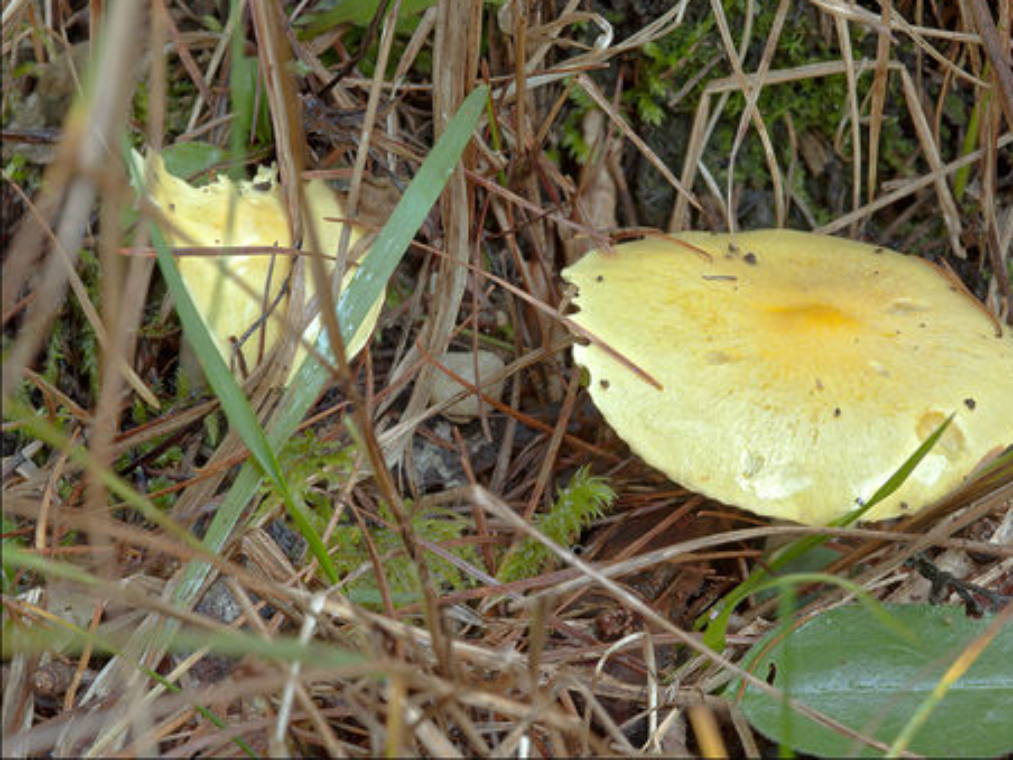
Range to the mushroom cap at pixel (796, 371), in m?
Approximately 0.209 m.
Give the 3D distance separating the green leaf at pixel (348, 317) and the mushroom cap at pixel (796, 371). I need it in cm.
Close to 6.0 cm.
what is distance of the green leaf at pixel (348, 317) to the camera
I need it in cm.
The depth is 21.0 cm.
